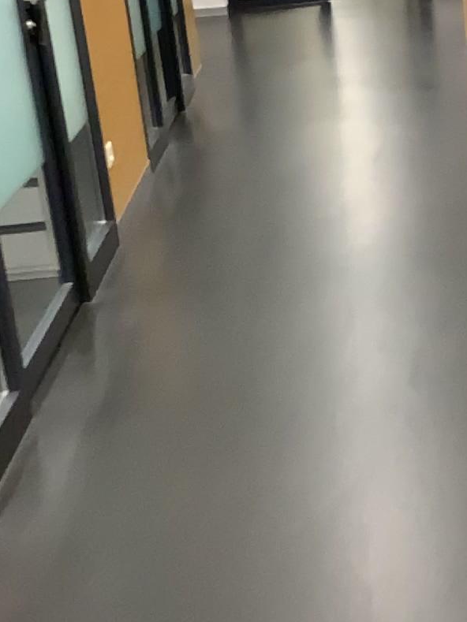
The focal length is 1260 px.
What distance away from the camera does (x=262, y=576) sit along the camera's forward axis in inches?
101

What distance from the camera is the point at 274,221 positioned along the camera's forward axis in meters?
4.87

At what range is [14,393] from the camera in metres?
3.39

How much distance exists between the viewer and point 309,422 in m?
3.21

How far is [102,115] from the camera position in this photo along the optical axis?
15.9 ft

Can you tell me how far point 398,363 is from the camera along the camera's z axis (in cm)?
348

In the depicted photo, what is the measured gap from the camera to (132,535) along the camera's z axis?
2.78m

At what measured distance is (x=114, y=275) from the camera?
14.7ft
